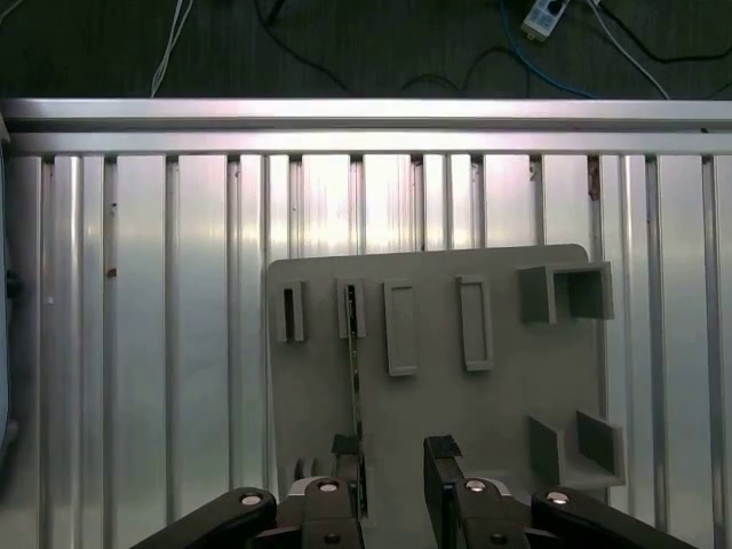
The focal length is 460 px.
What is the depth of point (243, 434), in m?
0.288
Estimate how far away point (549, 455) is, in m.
0.261
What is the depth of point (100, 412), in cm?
28.5
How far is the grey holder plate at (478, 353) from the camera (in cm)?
29.3
